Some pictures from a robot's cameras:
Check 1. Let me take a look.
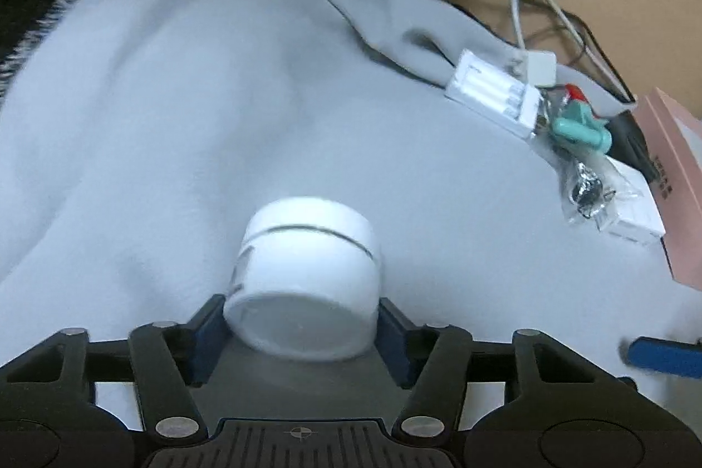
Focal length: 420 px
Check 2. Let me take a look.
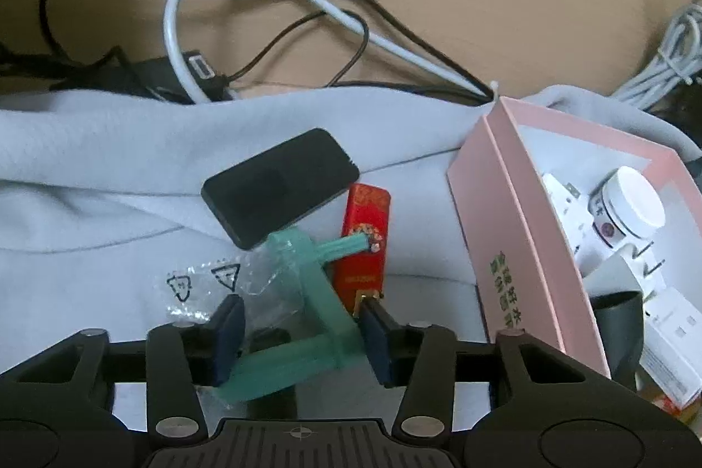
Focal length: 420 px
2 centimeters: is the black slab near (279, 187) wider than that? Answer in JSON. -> {"answer": true}
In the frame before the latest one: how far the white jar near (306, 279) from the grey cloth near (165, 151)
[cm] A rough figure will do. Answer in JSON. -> {"answer_cm": 10}
